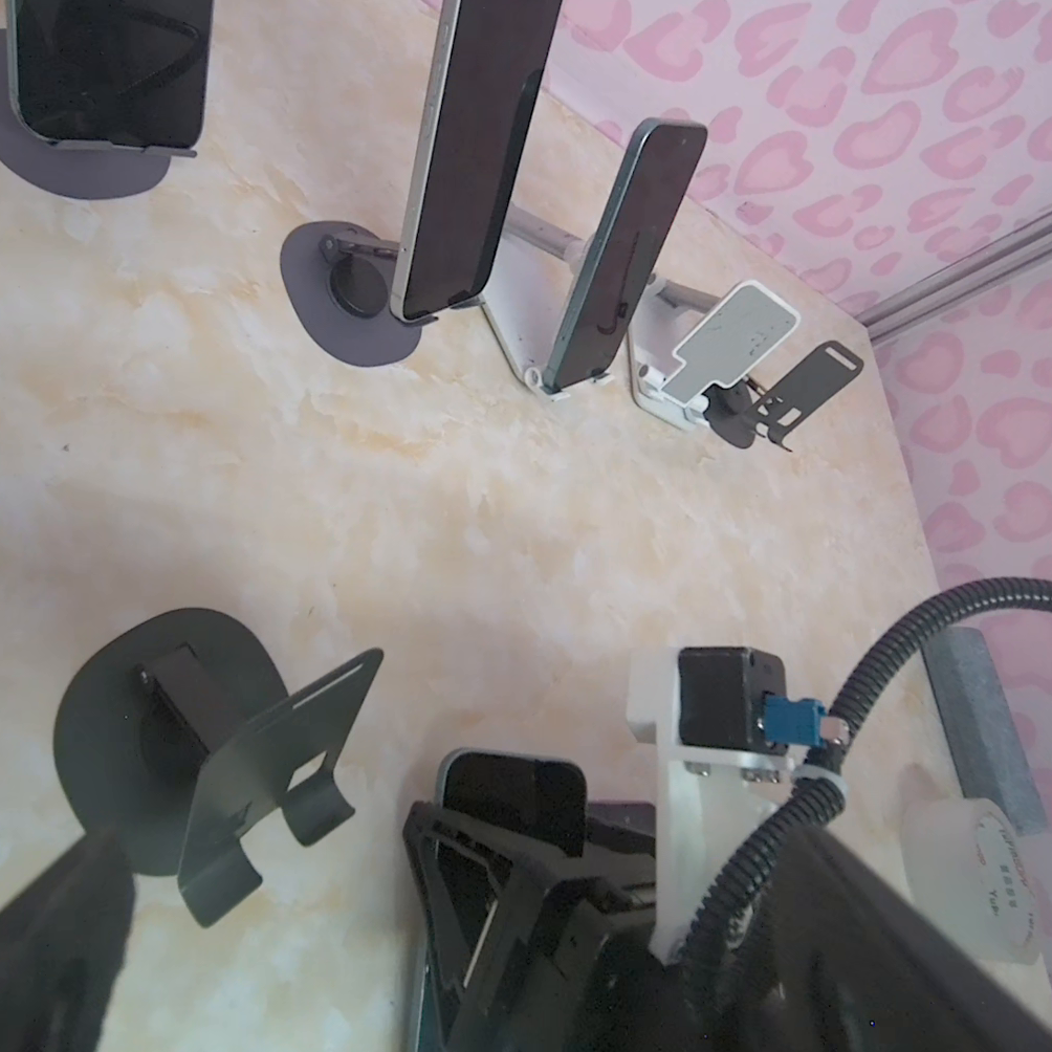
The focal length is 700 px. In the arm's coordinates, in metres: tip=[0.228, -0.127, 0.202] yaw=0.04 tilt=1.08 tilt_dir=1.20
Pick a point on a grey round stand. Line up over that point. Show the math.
Grey round stand: at (68, 170)
Going straight down, the gripper lands at: (103, 856)
Gap right in the image ≈ -0.068 m
Gap up in the image ≈ 0.251 m
Image right, in the arm's axes = (cos(yaw), sin(yaw)) = (cos(0.04), sin(0.04)) = (0.999, 0.040)
Image up, in the arm's axes = (-sin(yaw), cos(yaw)) = (-0.040, 0.999)
Move = gap right * image right + gap up * image up = -0.068 * (0.999, 0.040) + 0.251 * (-0.040, 0.999) = (-0.078, 0.248) m
Target = tip + move = (0.228, -0.127) + (-0.078, 0.248) = (0.150, 0.121) m
Length of the move = sqrt((-0.078)^2 + 0.248^2) = 0.260 m
Lined up before the move (within 0.02 m)? 0.260 >= 0.02, so no
